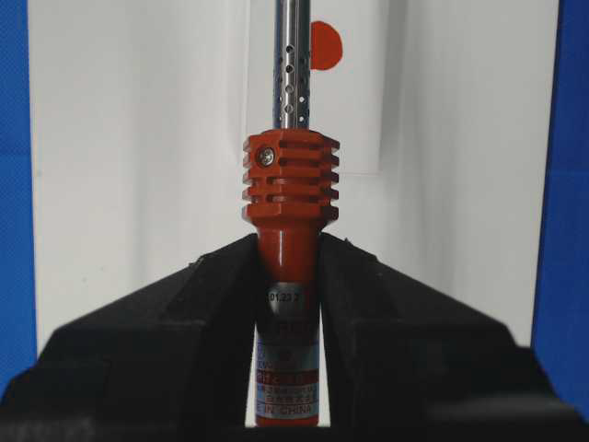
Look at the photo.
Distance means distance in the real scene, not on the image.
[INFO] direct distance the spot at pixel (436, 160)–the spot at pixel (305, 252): 5.3 in
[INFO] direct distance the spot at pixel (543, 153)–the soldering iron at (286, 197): 6.8 in
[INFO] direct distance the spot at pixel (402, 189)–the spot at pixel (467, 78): 2.2 in
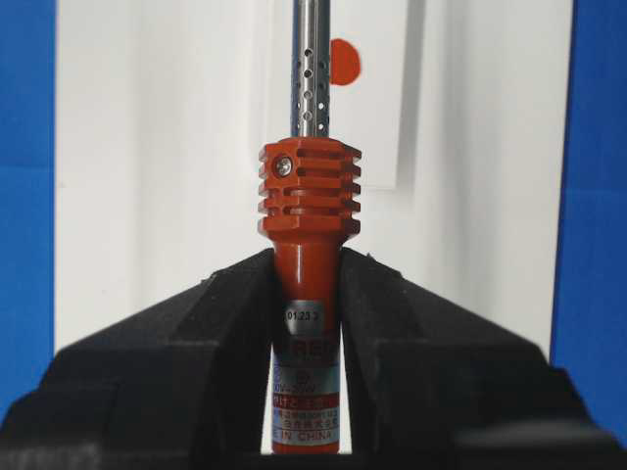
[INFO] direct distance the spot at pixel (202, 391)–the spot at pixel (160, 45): 8.5 in
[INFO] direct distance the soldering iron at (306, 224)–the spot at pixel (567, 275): 8.3 in
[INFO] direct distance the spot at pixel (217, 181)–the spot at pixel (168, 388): 7.9 in
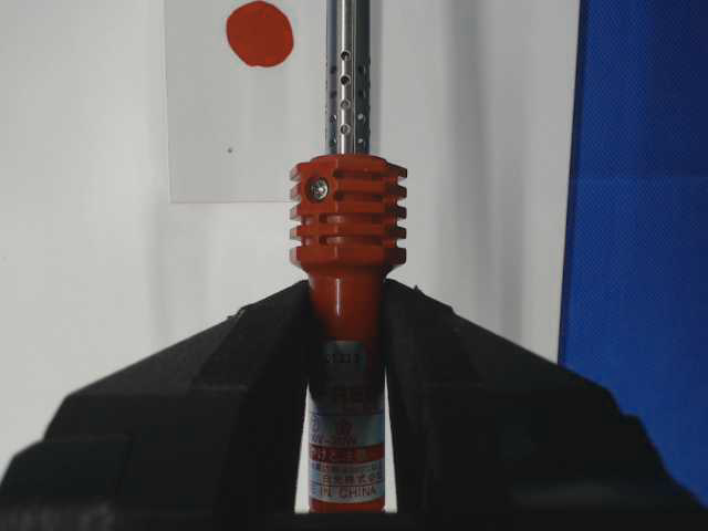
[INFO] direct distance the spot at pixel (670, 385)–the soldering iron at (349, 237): 8.4 in
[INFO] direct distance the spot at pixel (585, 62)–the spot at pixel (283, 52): 4.4 in
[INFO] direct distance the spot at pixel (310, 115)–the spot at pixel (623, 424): 6.6 in
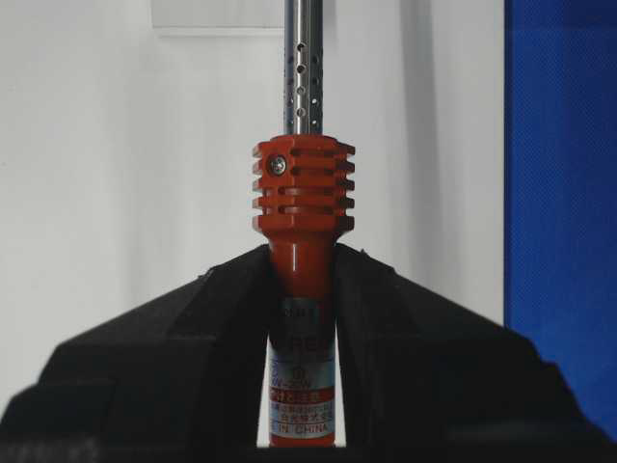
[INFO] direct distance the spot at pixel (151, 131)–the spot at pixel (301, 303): 4.5 in
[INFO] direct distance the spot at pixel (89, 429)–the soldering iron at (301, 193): 3.5 in
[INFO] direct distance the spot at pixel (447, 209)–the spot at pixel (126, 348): 8.0 in
